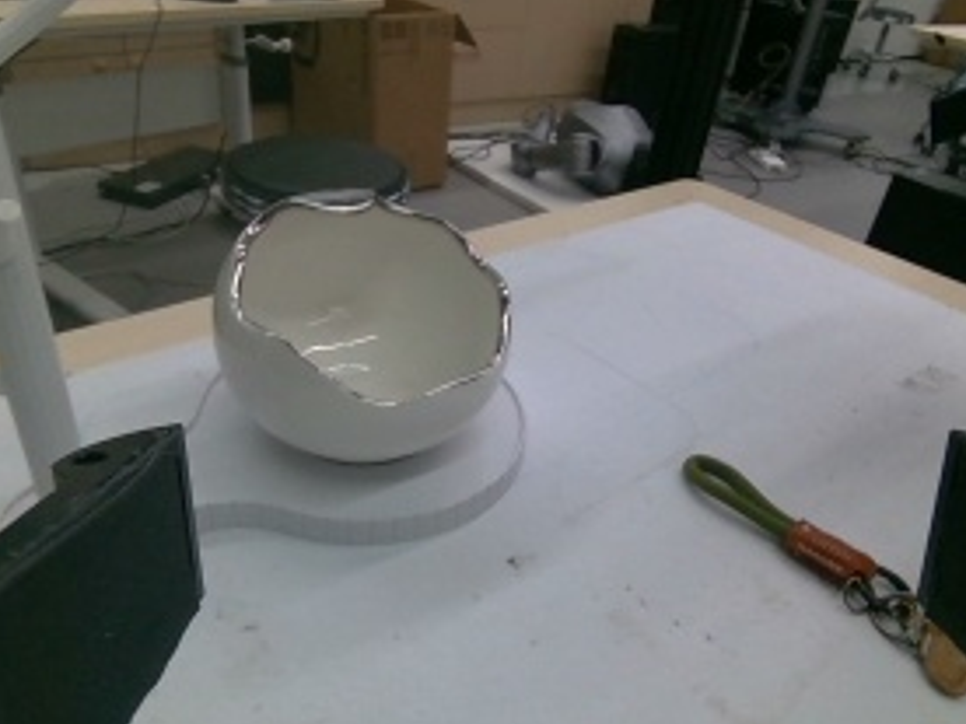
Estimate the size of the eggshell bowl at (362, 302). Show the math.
Real size ~ 13.0 cm
Edge pixels: (215, 330), (509, 330)
Size in pixels = 509 - 215 = 294 px
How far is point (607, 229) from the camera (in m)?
0.685
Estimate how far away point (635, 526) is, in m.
0.370
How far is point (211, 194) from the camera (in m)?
2.274
